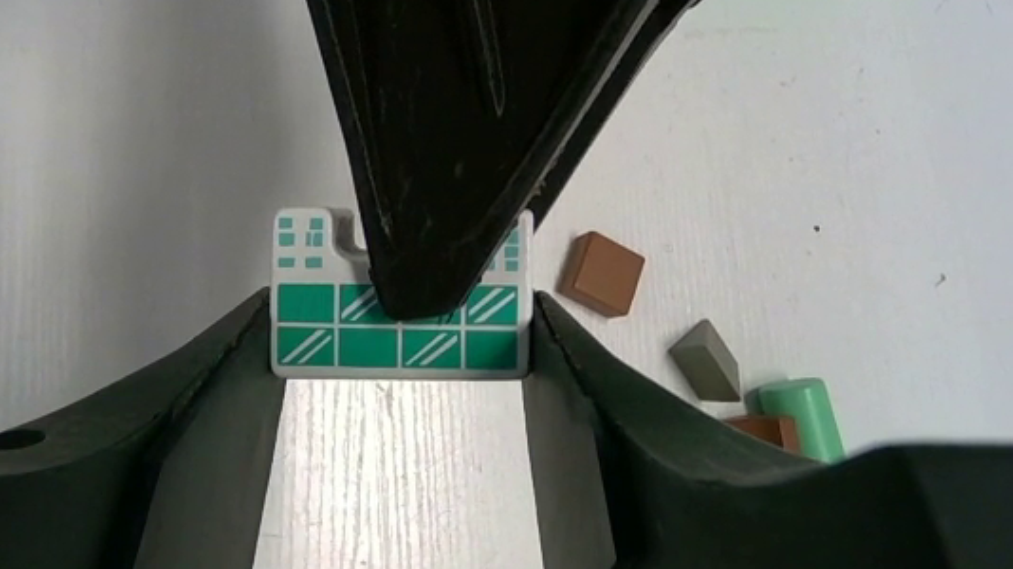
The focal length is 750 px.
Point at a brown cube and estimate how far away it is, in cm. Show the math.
Pixel: (602, 270)
Edges: (568, 263), (637, 286)
Apparent size = sqrt((637 - 568)^2 + (286 - 263)^2) = 73 px
Physical size: about 3.3 cm
Distance from the camera = focal length * physical size / apparent size = 750 * 3.3 / 73 = 33.9 cm
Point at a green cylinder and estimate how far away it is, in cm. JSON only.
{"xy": [801, 399], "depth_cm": 33.2}
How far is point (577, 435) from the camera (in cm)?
8.6
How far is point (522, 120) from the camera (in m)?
0.110
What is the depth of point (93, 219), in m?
0.283
